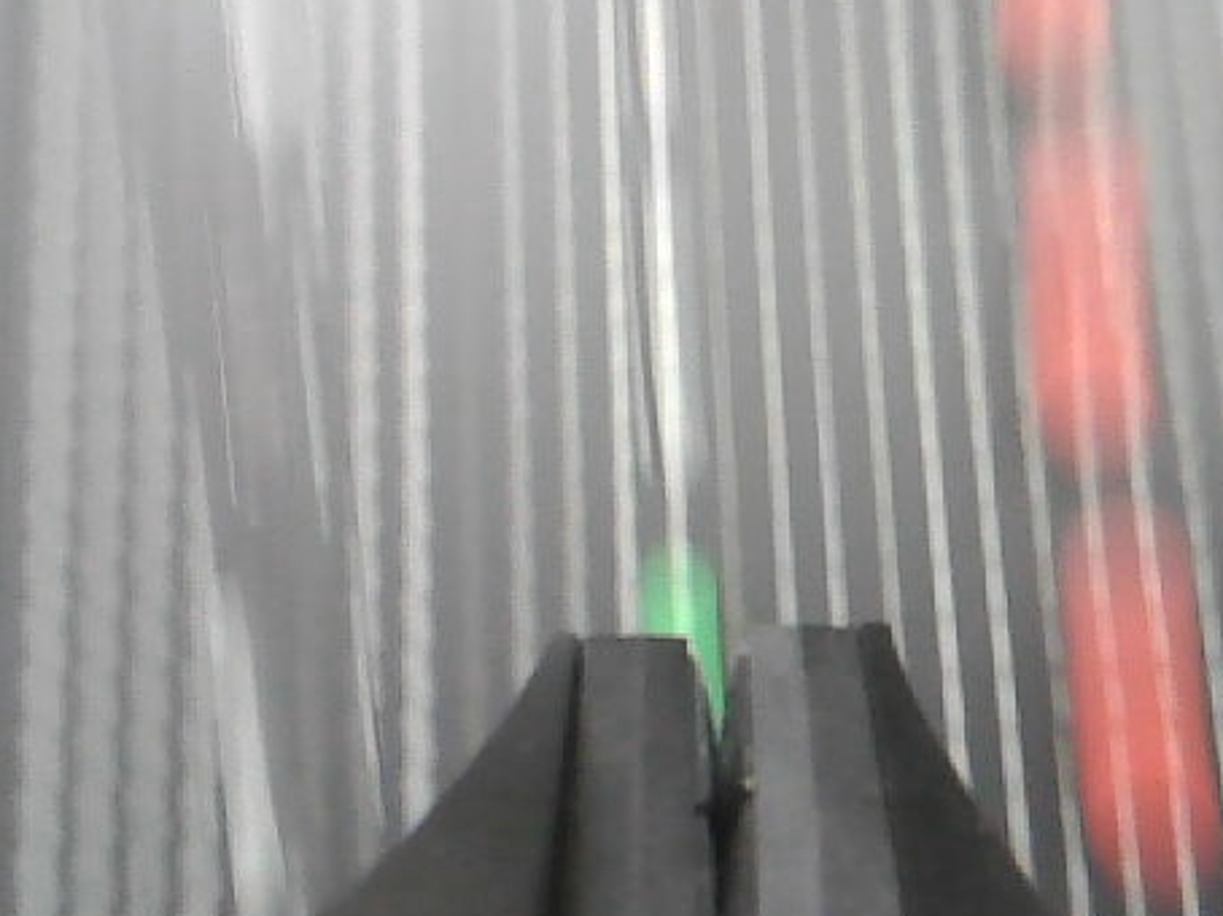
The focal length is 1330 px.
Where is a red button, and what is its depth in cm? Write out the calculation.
Pixel: (1119, 750)
Edges: (1115, 497), (1162, 901)
Span in the image = √((1162 - 1115)² + (901 - 497)²) = 407 px
Physical span ≈ 11.4 cm
Depth = focal length · physical span / span in the image = 1330 · 11.4 / 407 = 37.3 cm
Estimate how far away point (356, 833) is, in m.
0.401
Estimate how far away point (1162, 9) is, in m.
0.445
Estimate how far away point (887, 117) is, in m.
0.439
